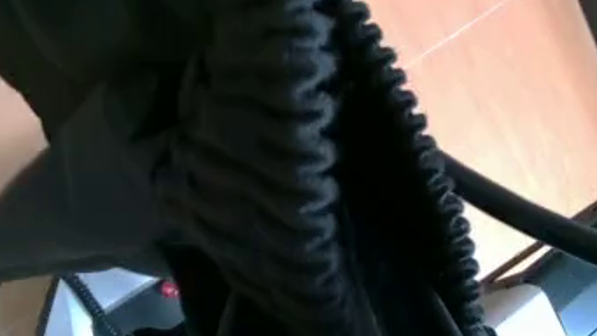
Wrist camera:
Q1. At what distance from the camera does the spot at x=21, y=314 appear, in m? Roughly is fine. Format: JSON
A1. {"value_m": 1.05}

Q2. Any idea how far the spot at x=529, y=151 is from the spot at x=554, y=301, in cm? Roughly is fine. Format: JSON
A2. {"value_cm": 124}

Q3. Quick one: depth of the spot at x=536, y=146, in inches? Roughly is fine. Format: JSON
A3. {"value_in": 62}

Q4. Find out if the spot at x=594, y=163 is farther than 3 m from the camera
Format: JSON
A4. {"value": false}

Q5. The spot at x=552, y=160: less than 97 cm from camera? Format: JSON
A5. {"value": false}

